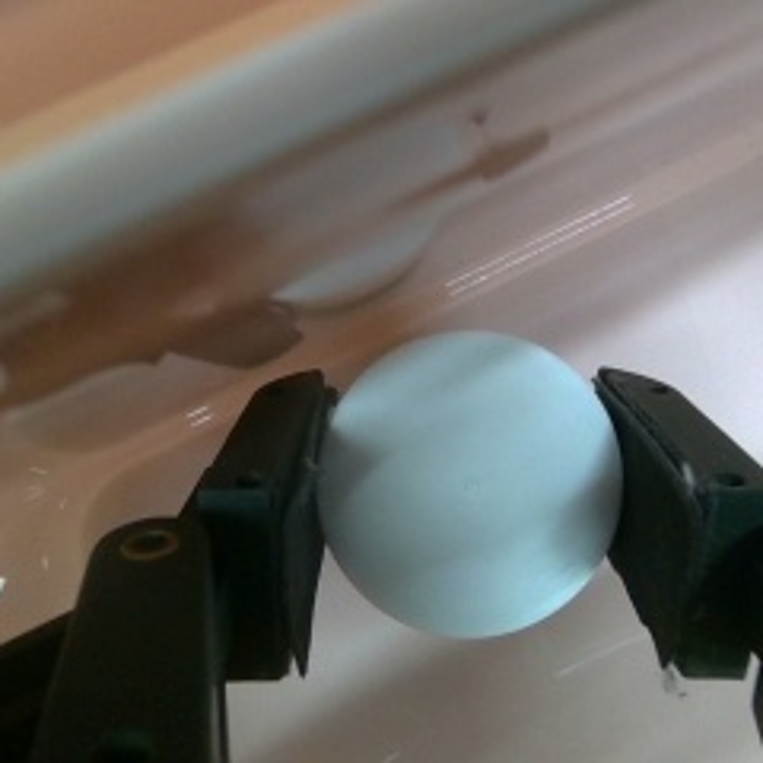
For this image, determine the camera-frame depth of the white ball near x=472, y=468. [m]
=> About 0.087 m.
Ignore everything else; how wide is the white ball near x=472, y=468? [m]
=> About 0.040 m.
